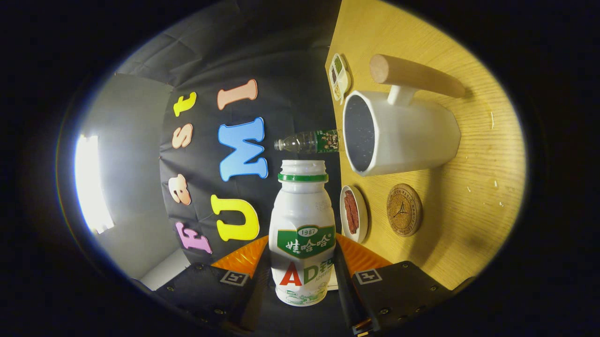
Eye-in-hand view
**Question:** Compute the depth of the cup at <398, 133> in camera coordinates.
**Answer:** Measured from the camera, the cup at <398, 133> is 0.084 metres away.

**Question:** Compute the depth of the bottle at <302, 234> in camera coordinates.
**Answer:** Measured from the camera, the bottle at <302, 234> is 0.096 metres away.

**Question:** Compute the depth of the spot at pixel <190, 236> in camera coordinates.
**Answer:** Measured from the camera, the spot at pixel <190, 236> is 0.775 metres away.

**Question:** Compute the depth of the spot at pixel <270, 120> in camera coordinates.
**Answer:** Measured from the camera, the spot at pixel <270, 120> is 0.699 metres away.

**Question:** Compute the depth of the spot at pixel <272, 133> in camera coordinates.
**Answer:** Measured from the camera, the spot at pixel <272, 133> is 0.705 metres away.

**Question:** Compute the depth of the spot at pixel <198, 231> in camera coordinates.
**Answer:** Measured from the camera, the spot at pixel <198, 231> is 0.767 metres away.

